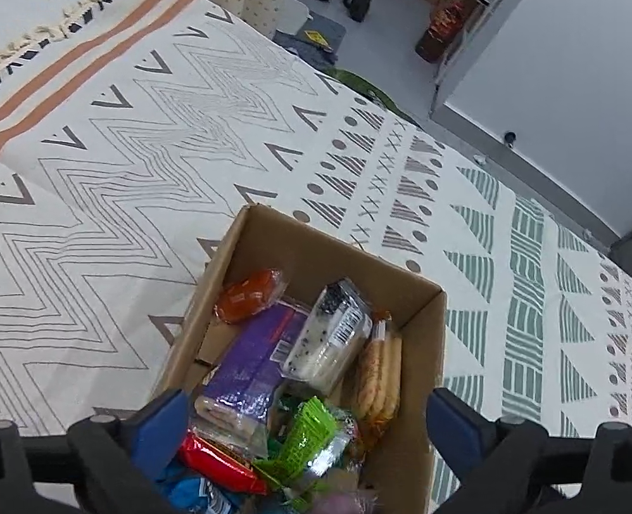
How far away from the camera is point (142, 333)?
0.32 meters

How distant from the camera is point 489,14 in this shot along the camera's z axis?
1397 millimetres

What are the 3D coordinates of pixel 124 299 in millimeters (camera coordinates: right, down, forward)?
(-143, 30, 331)

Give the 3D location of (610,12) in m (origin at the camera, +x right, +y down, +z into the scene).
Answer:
(0.882, -0.746, 1.072)

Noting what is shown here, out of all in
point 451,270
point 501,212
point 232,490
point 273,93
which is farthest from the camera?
point 501,212

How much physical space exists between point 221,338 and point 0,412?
17.0 centimetres

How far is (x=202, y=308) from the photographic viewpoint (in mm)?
260

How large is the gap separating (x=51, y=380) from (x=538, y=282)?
53.6cm

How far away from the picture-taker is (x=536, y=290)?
538mm

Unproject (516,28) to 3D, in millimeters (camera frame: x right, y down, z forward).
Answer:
(617, -710, 1243)

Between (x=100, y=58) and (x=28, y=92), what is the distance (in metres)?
0.10

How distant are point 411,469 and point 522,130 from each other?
1.50m

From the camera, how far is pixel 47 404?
262 millimetres

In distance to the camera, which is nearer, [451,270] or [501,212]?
[451,270]

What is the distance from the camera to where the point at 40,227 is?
33.8 cm

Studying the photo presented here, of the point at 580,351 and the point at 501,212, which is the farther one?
the point at 501,212

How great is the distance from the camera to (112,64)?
1.575ft

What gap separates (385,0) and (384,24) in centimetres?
28.4

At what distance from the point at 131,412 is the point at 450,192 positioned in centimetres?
45.0

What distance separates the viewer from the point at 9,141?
0.36 metres

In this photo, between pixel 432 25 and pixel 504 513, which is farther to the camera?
pixel 432 25

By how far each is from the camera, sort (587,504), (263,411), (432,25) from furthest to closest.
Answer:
1. (432,25)
2. (263,411)
3. (587,504)

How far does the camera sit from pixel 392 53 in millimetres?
1729
